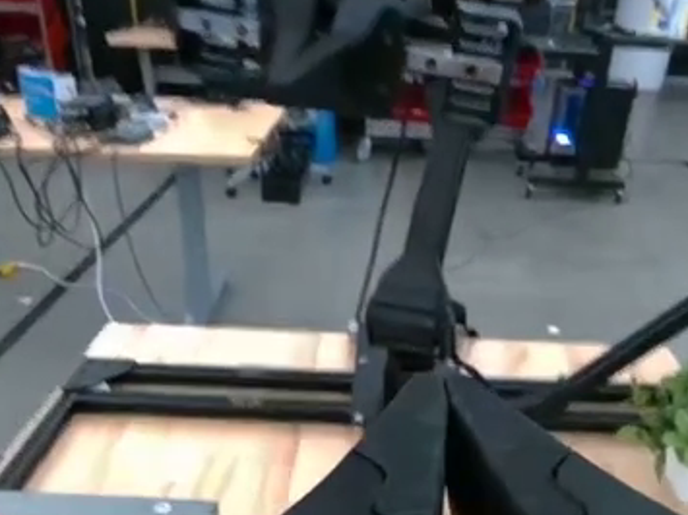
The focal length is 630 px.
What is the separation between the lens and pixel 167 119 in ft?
7.096

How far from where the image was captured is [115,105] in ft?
6.895

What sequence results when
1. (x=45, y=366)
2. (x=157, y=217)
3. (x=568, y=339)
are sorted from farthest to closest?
1. (x=157, y=217)
2. (x=568, y=339)
3. (x=45, y=366)

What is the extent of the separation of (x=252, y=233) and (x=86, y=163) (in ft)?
4.688

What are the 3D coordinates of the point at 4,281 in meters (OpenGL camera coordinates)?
(-1.446, -0.109, -2.774)

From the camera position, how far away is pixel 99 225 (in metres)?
3.260

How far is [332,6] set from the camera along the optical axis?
1.053 ft

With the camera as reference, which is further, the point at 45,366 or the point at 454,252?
the point at 454,252

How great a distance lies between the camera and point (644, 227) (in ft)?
11.492

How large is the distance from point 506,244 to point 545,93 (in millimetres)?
1410

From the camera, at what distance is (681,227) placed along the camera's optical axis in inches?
138.59

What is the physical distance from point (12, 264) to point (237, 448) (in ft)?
8.661

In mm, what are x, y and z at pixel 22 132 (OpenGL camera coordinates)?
(-963, 372, -1973)

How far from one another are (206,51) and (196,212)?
1985 millimetres

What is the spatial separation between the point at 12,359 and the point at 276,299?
38.88 inches

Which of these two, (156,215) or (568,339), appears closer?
(568,339)

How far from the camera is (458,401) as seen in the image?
0.090m

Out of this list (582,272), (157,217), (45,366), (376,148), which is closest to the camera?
(45,366)

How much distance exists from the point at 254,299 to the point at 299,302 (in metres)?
0.189

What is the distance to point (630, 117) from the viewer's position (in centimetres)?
380.6

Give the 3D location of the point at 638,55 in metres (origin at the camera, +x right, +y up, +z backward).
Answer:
(1.819, 1.248, -3.820)

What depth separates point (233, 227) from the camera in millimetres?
3336

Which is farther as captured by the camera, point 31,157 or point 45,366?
point 45,366
